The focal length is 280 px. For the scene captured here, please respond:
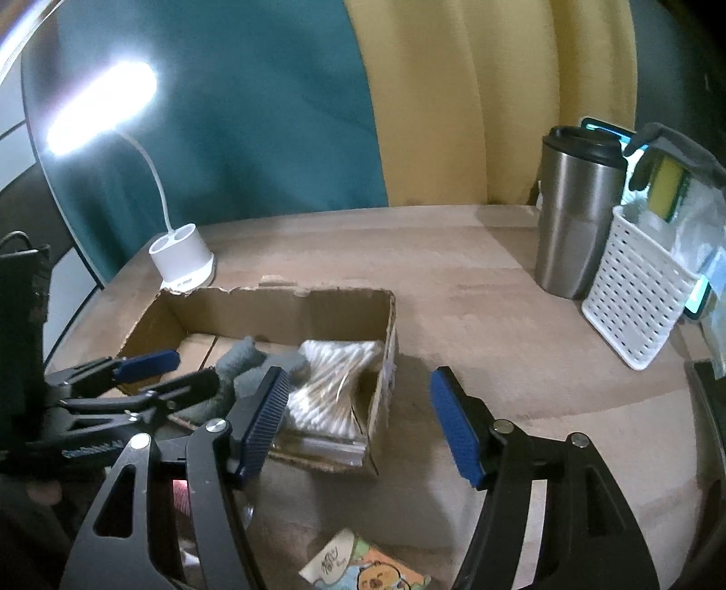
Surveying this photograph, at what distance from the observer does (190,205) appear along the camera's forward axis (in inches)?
19.82

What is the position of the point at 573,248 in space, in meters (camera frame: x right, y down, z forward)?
(0.198, -0.046, 0.200)

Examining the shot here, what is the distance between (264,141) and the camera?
38.2 cm

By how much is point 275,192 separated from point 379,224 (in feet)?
0.657

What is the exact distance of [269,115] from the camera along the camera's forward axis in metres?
0.346

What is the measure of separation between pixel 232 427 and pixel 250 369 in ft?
0.460

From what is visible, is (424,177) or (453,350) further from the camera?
(424,177)

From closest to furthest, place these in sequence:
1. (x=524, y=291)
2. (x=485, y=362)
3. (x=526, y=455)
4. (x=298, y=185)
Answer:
(x=526, y=455), (x=485, y=362), (x=524, y=291), (x=298, y=185)

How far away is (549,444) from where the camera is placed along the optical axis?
0.064m

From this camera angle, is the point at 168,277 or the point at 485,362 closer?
the point at 485,362

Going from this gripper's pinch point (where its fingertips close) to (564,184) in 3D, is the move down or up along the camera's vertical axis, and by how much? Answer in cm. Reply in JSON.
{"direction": "up", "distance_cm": 13.2}

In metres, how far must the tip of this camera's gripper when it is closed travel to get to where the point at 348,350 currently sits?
0.067

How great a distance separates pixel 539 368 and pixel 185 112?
611 mm

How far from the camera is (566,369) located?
0.186 metres

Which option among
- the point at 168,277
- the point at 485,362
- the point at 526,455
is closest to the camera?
the point at 526,455

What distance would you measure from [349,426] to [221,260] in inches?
14.47

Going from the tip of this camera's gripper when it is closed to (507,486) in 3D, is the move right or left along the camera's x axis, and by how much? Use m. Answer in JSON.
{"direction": "right", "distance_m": 0.035}

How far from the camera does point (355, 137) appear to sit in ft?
1.197

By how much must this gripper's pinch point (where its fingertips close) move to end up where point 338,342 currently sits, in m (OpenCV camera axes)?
(-0.017, -0.003, 0.075)

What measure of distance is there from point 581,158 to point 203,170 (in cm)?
57.0

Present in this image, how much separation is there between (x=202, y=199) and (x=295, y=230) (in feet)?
0.801

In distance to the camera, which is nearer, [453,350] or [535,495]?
[535,495]

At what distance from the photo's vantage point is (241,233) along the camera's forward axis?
0.476 m

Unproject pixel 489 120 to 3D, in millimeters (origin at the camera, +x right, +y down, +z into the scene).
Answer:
(180, -245, 299)

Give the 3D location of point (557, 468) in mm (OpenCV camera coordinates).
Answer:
(59, 50, 55)

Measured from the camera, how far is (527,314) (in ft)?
0.784

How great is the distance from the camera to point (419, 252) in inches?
13.41
